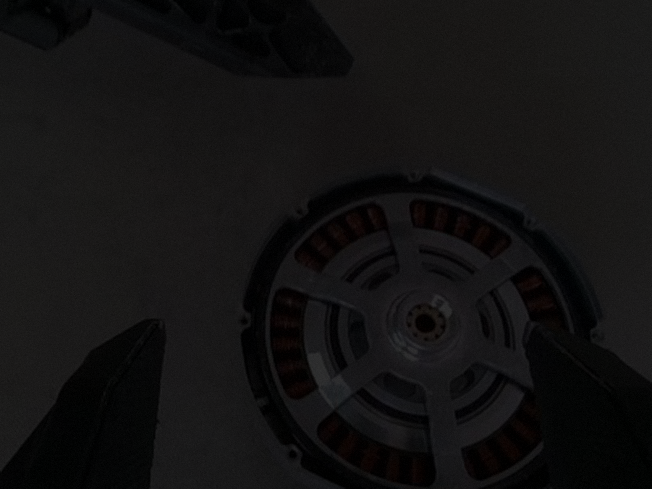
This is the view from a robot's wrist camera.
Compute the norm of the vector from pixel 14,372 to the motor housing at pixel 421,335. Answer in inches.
4.5

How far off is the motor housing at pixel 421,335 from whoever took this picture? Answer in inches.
6.1

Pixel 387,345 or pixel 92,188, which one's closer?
pixel 387,345

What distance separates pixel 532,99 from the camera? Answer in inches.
9.0

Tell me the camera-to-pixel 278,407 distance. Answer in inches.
6.0

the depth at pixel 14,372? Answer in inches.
6.9

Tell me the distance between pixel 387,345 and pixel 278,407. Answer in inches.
1.2

